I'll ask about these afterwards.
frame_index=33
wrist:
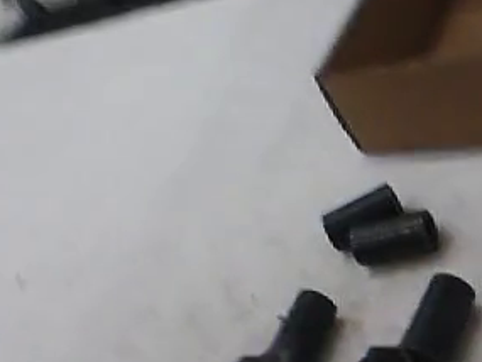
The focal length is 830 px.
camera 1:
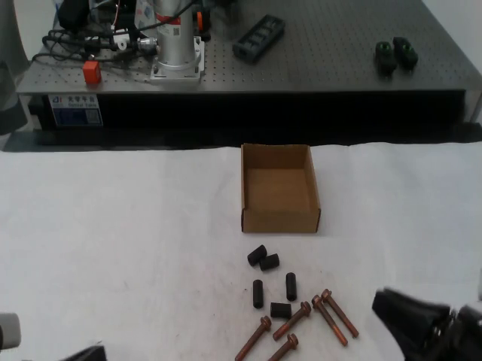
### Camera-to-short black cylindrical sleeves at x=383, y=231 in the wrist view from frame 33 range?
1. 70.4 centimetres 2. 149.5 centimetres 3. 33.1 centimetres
3

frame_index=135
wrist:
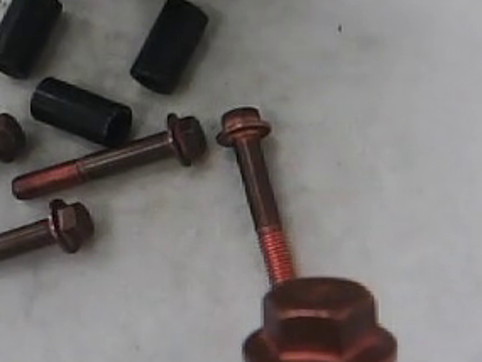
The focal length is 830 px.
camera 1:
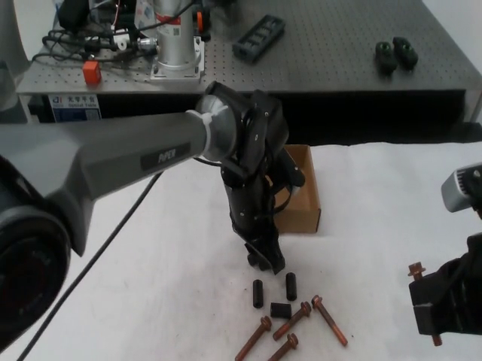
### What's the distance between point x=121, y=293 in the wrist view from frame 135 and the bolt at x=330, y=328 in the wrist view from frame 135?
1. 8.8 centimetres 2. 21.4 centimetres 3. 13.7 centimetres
2

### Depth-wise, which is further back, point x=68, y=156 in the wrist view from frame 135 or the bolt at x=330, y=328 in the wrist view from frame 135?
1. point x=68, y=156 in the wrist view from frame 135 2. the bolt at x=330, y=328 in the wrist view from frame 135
1

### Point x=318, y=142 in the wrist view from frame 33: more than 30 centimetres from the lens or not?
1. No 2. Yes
2

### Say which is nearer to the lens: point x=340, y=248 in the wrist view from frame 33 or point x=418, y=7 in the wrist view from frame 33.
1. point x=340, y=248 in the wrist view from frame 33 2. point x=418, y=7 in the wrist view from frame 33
1

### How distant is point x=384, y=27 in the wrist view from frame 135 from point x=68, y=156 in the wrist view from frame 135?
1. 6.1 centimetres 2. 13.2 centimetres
2

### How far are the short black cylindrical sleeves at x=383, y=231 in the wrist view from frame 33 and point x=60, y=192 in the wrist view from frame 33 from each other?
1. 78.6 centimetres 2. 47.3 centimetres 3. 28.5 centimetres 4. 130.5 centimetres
3

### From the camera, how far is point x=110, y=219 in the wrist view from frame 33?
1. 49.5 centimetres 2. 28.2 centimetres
1

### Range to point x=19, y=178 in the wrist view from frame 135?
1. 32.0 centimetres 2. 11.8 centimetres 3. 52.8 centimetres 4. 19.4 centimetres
1

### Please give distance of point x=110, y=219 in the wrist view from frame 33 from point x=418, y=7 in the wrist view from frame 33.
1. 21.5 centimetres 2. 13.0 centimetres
1

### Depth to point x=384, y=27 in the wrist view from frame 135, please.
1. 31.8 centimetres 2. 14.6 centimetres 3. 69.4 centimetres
1

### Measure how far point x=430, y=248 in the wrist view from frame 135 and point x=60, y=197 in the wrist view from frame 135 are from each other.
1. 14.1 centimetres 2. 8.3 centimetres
1

